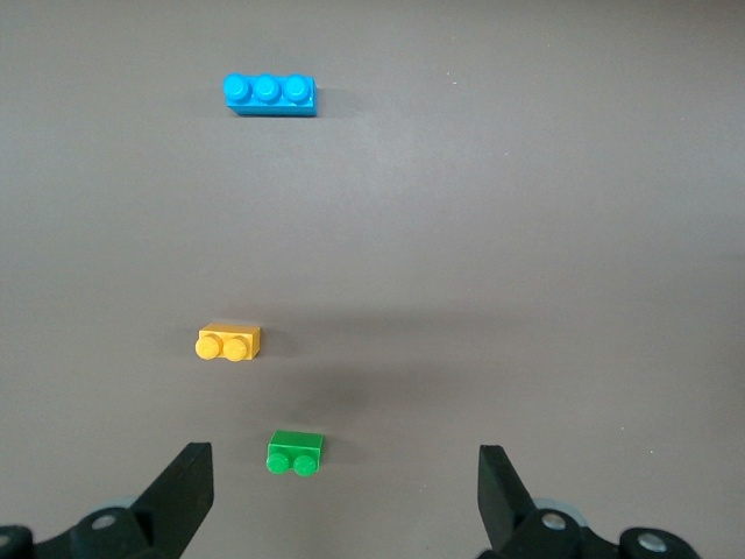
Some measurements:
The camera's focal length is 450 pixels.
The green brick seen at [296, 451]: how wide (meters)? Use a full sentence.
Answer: The green brick seen at [296, 451] measures 0.065 meters across.
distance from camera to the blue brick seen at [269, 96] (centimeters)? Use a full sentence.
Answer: The distance between the lens and the blue brick seen at [269, 96] is 47.0 centimeters.
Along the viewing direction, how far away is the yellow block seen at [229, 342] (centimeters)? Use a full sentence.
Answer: From the viewpoint of this photo, the yellow block seen at [229, 342] is 50.8 centimeters away.
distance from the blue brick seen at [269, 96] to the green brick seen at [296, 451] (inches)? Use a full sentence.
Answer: The distance from the blue brick seen at [269, 96] to the green brick seen at [296, 451] is 15.9 inches.
